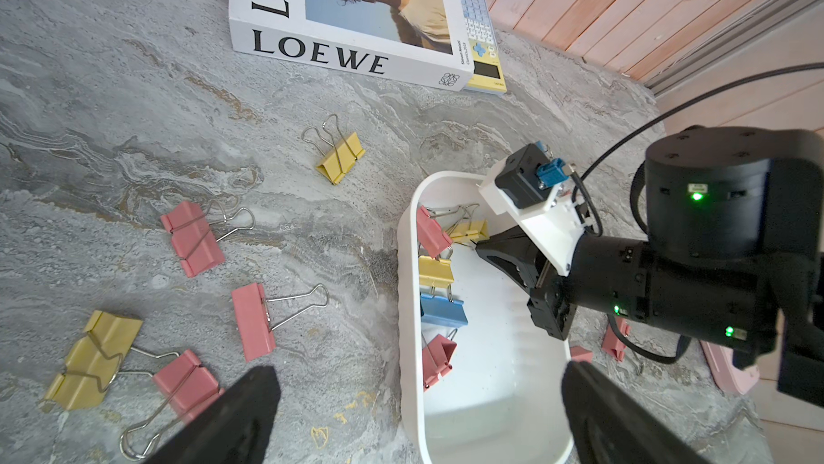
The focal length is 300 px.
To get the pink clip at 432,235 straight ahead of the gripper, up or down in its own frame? Down
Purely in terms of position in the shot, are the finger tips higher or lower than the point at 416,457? Higher
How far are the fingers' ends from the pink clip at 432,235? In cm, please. 20.5 cm
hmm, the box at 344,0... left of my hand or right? Left
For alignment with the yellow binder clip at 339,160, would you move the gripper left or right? Left
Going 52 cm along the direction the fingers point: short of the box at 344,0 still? No
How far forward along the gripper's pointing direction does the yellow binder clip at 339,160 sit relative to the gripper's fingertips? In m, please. 0.220 m
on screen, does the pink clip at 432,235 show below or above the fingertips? Above
